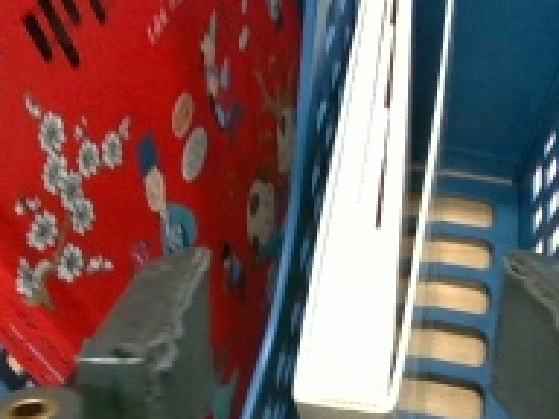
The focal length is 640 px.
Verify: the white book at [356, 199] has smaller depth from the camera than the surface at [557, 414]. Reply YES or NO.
NO

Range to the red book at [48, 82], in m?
0.114m

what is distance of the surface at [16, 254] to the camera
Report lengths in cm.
10.9cm

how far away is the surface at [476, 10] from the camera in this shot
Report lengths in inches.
9.7in

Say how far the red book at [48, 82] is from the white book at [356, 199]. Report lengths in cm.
6.0cm

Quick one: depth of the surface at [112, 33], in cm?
13.2cm

